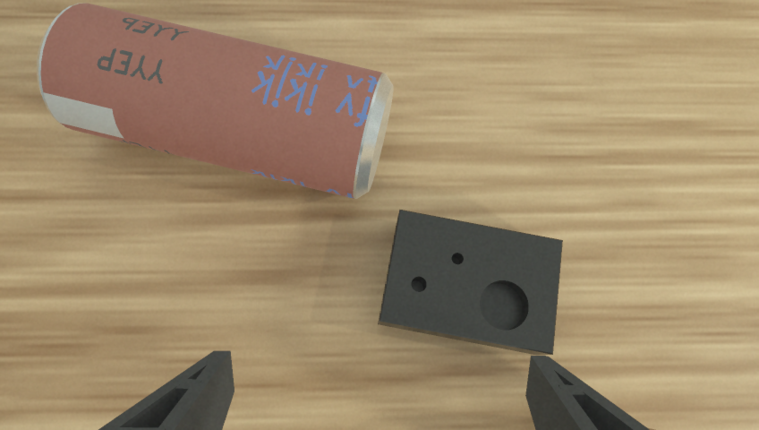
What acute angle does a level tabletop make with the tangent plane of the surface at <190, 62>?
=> ~0 degrees
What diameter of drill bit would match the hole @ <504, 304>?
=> ~20 mm
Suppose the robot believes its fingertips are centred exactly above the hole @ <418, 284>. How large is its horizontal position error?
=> ~37 mm
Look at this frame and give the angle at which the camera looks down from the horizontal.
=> ~74 degrees
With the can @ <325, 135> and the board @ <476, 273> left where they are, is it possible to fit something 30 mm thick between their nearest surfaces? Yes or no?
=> no
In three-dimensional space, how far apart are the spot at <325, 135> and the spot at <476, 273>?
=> ~81 mm
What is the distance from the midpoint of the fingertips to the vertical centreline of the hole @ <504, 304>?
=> ~58 mm
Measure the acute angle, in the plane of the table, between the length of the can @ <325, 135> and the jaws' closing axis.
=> ~13 degrees
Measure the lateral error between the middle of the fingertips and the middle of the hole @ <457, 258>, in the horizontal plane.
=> ~55 mm
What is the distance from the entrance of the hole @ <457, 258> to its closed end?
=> ~9 mm
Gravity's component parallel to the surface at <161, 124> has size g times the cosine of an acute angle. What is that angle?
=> ~34 degrees
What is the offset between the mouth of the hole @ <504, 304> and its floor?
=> ~8 mm
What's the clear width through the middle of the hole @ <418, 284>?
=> ~6 mm
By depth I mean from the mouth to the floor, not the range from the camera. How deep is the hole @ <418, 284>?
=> ~12 mm
